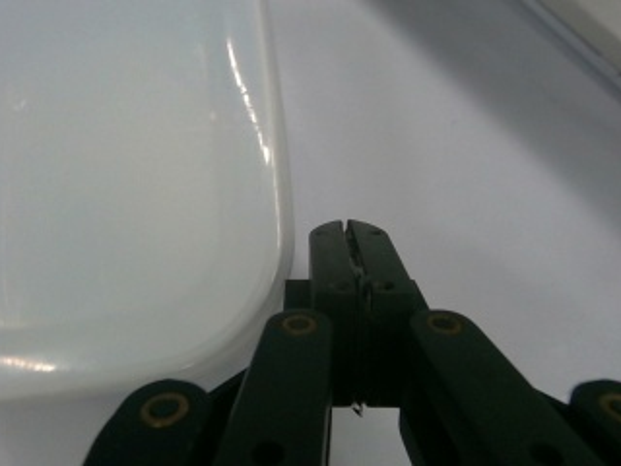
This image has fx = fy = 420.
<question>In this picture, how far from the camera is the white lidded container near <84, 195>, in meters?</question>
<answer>0.157 m</answer>
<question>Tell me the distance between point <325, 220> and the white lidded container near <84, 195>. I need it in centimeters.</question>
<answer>9.0 cm</answer>
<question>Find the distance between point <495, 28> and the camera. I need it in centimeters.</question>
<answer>16.9 cm</answer>
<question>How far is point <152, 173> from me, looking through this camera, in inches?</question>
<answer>6.2 in</answer>
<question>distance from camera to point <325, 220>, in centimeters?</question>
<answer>15.8 cm</answer>
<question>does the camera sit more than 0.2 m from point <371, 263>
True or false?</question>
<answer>false</answer>
